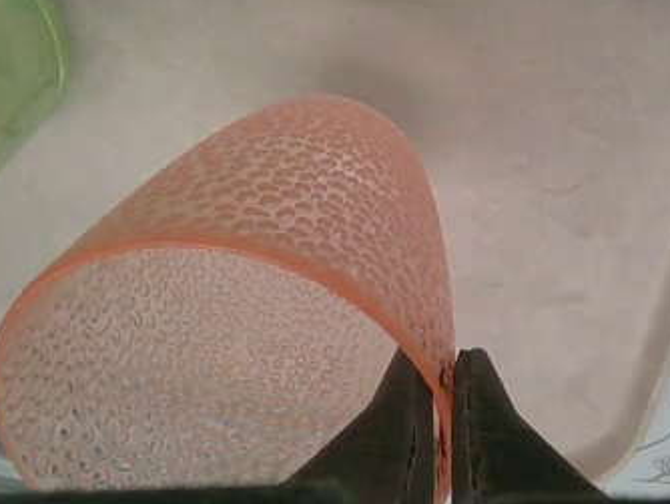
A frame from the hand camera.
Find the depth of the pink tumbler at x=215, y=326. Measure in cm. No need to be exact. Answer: 17 centimeters
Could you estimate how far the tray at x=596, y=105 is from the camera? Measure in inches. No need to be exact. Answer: 9 inches
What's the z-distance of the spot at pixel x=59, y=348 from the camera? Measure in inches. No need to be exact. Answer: 6 inches
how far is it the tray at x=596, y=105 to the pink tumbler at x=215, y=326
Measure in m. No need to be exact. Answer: 0.13 meters
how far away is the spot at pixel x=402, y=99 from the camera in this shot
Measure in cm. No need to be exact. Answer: 24 centimeters
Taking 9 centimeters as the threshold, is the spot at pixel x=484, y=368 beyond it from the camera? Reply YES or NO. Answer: YES
